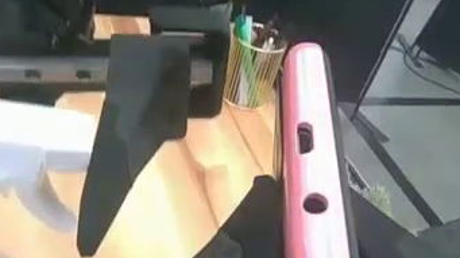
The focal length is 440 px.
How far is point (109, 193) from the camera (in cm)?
14.1
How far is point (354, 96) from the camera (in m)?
2.018
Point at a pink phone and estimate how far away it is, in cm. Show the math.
Pixel: (321, 255)
Edge pixels: (285, 201), (347, 199)
Apparent size = √((347 − 285)² + (201 − 199)²) = 62 px
True size ≈ 1.0 cm
Distance = focal length × true size / apparent size = 440 × 1.0 / 62 = 7.1 cm
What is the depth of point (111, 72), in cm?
16.1
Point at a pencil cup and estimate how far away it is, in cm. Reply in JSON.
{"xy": [255, 61], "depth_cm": 60.9}
